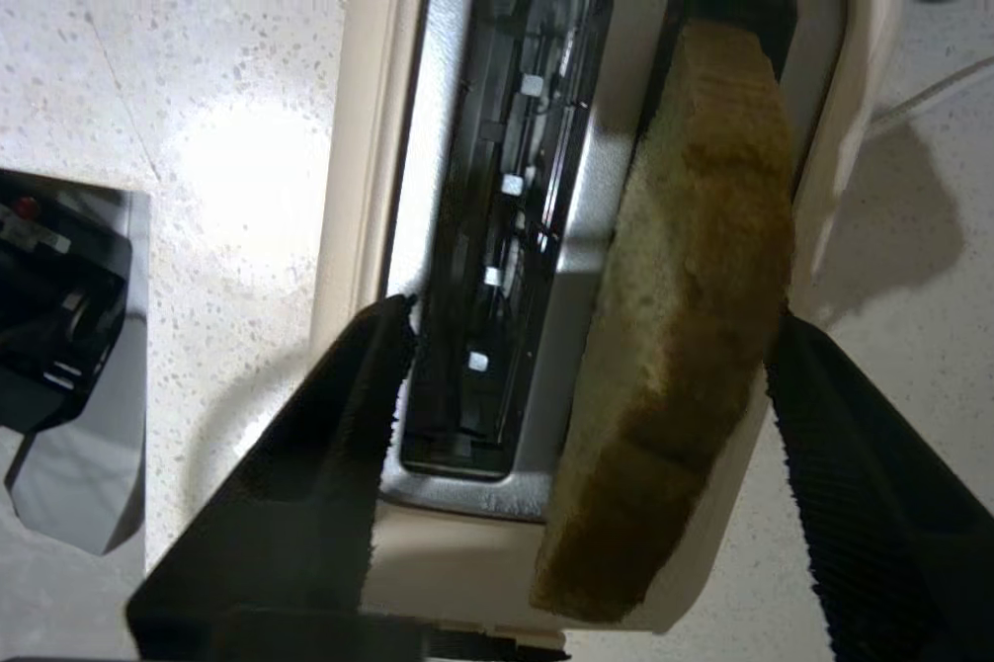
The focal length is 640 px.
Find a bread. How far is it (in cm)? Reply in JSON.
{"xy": [695, 283], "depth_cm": 8.9}
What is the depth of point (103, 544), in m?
0.93
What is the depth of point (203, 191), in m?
0.29
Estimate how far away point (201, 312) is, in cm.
30.6
